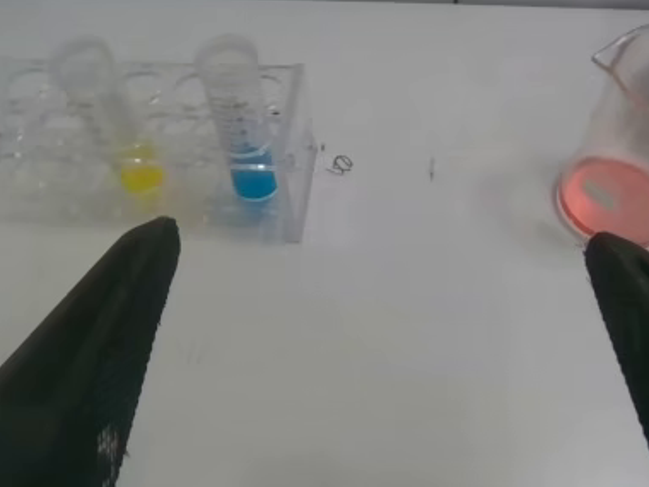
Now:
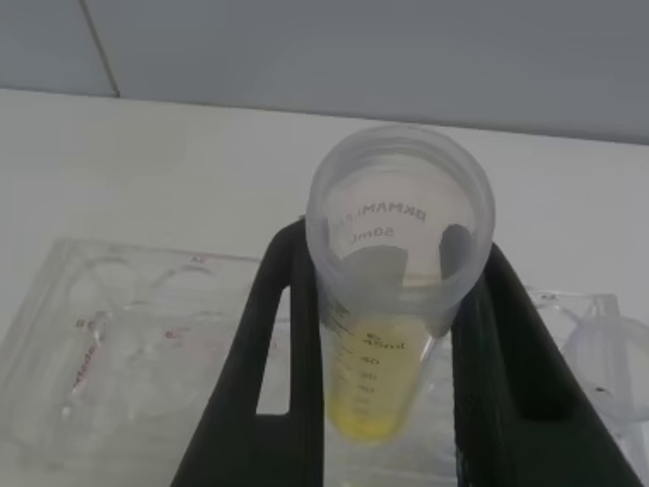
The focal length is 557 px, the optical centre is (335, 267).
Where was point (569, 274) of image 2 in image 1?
[342, 92]
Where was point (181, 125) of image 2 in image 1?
[68, 12]
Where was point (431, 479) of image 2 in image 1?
[208, 215]
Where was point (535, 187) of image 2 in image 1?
[333, 37]
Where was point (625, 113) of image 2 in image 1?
out of view
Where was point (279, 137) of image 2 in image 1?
[142, 15]
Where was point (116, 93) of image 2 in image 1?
out of view
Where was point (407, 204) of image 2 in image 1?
out of view
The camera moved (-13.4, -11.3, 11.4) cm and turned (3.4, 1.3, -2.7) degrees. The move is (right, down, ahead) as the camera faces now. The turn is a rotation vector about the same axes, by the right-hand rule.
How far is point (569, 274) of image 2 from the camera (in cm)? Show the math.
In image 1: (342, 92)
Lens distortion: small
With the camera's turn undone = (342, 92) rotated by (-3.4, -1.3, 2.7) degrees = (337, 128)
Shift in x = 337 - 569 = -232 px
Pixels from centre = 337 - 335 = 2 px
Depth = (focal length × move right - pixels from centre × move ahead) / shift = (557 × (-13.4) - 2 × 11.4) / (-232) = (-7463.8 - 22.8) / (-232) = -7486.6 / (-232) = 32.3 cm
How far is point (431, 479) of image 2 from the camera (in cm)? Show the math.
In image 1: (208, 215)
Lens distortion: small
With the camera's turn undone = (208, 215) rotated by (-3.4, -1.3, 2.7) degrees = (197, 242)
Shift in y = 242 - 479 = -237 px
Pixels from centre = 242 - 267 = -25 px
Depth = (focal length × move down - pixels from centre × move ahead) / shift = (557 × (-11.3) - (-25) × 11.4) / (-237) = (-6294.1 - (-285)) / (-237) = -6009.1 / (-237) = 25.4 cm
